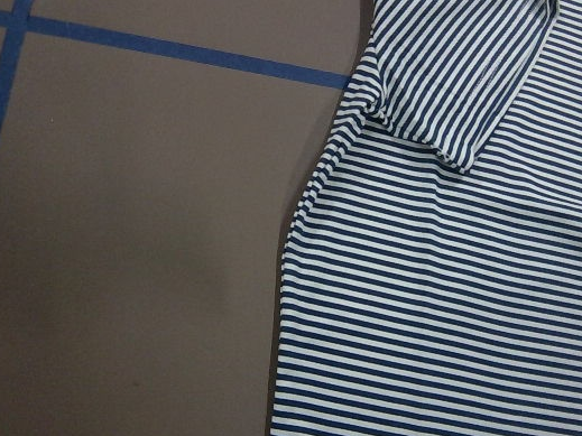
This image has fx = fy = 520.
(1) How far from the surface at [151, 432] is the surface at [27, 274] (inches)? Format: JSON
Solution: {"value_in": 4.1}
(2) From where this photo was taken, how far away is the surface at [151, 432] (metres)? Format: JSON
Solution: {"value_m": 0.269}
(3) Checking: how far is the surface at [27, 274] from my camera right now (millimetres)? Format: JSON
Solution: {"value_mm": 275}
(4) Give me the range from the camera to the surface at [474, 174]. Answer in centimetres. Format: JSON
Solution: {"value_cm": 32.6}
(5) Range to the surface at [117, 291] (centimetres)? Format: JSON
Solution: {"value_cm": 28.0}
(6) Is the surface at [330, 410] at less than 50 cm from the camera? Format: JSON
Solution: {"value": true}
